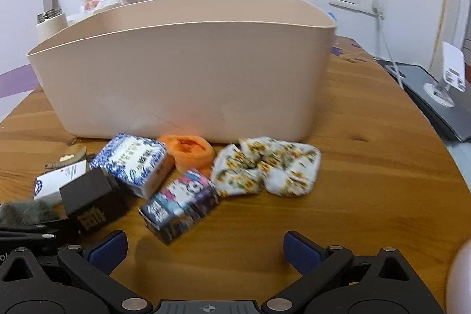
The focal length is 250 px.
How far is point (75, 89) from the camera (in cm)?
19.1
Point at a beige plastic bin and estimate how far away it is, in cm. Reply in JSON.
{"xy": [229, 67], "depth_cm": 15.8}
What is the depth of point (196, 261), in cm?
15.6
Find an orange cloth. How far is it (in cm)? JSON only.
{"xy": [190, 156], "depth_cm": 17.8}
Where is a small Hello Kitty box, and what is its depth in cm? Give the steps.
Position in the image: (185, 200)
Edges: (165, 186), (194, 224)
Span in pixels = sqrt((194 - 165)^2 + (224 - 186)^2) = 48 px
True span ≈ 3.3 cm
Distance = focal length * true span / span in pixels = 250 * 3.3 / 48 = 17.2 cm
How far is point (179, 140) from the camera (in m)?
0.199
